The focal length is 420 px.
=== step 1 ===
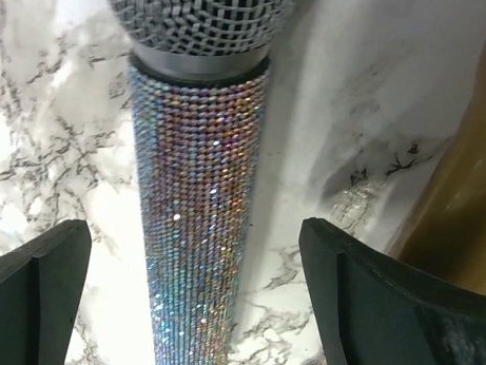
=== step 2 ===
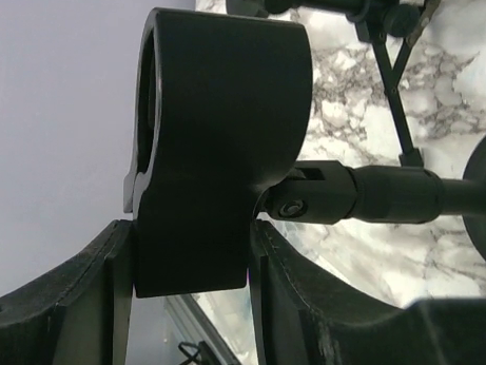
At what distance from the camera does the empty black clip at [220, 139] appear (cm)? 11.4
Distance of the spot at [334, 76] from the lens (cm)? 40.0
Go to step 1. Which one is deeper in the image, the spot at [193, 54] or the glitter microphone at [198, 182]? glitter microphone at [198, 182]
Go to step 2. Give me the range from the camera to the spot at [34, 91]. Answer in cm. 64.5
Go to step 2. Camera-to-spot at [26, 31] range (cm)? 61.8
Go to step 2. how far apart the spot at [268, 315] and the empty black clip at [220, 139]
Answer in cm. 4.8
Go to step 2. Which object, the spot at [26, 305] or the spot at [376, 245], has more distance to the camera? spot at [376, 245]
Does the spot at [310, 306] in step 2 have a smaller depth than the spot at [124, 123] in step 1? yes
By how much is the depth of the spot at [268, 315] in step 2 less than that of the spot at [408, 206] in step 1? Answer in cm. 4.2
